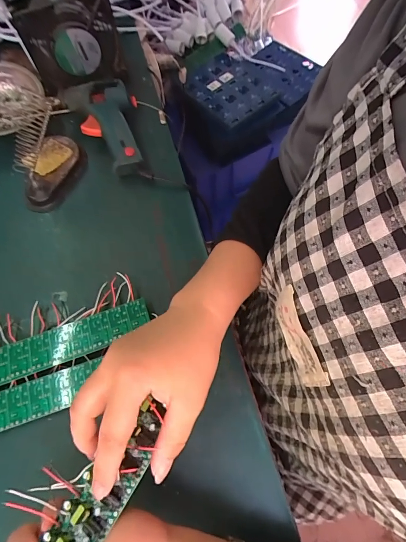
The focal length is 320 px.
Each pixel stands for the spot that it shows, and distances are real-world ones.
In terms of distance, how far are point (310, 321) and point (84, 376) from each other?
22.9 centimetres

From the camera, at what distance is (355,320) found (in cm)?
15.9

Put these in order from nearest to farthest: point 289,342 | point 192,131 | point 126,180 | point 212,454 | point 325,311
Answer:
point 325,311
point 289,342
point 212,454
point 126,180
point 192,131

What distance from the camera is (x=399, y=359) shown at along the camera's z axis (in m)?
0.144

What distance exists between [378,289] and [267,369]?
15.9 centimetres

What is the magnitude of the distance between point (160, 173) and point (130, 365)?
0.909 ft

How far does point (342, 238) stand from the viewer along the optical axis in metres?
0.165

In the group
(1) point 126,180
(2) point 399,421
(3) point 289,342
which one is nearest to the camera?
(2) point 399,421

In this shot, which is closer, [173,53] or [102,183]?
[102,183]

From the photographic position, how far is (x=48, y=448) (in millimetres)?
302

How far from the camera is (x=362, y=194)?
158mm

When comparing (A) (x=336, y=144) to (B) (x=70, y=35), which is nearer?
(A) (x=336, y=144)

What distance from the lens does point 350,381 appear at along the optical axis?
0.532 ft

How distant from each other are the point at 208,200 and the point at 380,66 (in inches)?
28.55

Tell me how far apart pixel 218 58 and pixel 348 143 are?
29.92 inches

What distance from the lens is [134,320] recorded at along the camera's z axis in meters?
0.331

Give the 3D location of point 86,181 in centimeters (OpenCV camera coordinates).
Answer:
(-15.7, -12.1, 43.6)

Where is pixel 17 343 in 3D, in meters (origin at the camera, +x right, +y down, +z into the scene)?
(-0.186, 0.073, 0.324)

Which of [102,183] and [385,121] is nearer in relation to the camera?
[385,121]

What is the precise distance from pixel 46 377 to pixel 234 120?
0.632m

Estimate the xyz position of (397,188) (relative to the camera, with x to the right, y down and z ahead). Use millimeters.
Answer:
(87, -37, 144)

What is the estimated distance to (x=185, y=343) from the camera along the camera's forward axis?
0.231 metres

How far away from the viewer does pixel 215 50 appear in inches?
31.55
